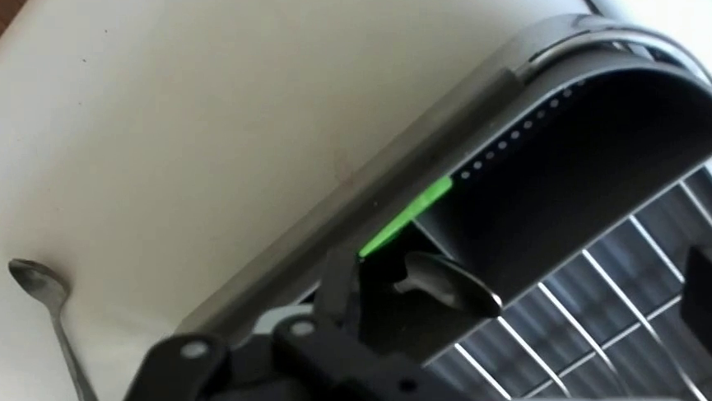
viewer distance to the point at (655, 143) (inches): 8.2
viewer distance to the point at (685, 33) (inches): 12.0
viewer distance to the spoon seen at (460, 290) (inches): 8.8
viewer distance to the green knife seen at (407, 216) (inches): 7.9
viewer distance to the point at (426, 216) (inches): 8.8
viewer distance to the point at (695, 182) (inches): 12.0
